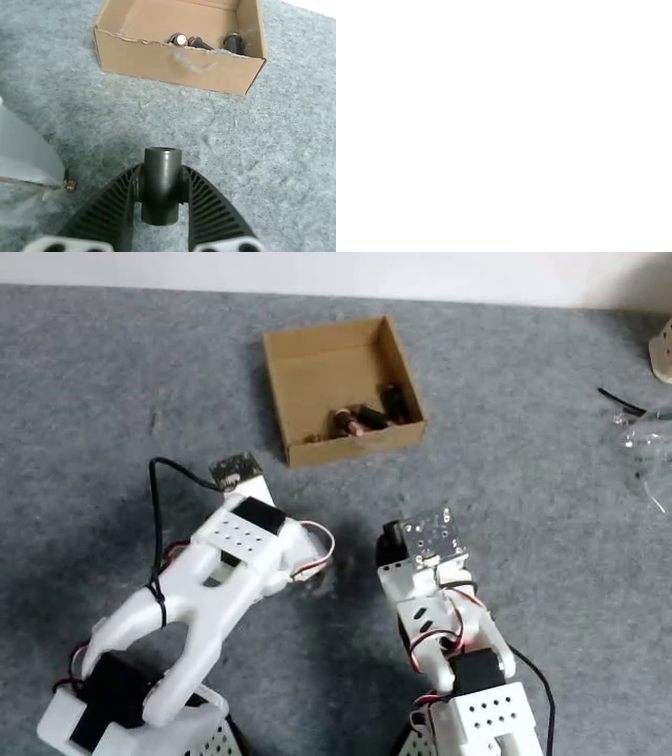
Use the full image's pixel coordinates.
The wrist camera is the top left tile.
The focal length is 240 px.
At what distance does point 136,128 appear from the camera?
20.7 centimetres

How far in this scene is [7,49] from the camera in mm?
237

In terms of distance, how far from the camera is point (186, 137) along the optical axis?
0.683 ft

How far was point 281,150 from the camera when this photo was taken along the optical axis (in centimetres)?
21.3

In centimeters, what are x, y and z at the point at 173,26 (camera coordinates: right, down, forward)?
(-0.1, -12.2, 29.0)

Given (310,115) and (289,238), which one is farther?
(310,115)

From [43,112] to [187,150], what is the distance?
128mm

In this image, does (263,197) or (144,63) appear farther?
(144,63)

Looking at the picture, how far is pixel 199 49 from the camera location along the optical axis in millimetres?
200

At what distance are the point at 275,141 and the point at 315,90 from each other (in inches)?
3.75

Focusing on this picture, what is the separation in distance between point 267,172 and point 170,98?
0.11 m

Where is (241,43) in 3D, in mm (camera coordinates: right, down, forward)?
(75, -92, 265)

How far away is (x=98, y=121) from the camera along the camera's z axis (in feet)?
0.67

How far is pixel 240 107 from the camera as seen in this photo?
23.5 cm

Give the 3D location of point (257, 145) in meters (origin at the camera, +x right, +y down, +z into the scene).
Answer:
(0.075, 0.017, 0.213)

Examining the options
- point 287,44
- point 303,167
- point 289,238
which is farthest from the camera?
point 287,44

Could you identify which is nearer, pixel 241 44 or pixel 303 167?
pixel 303 167

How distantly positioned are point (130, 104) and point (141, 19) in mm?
131

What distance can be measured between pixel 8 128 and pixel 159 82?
154mm

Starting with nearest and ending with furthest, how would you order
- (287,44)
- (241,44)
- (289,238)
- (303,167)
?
(289,238), (303,167), (241,44), (287,44)

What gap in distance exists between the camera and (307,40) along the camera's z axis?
0.32 m

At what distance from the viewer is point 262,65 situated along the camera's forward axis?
211 mm

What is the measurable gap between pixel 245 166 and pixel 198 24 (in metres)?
0.19
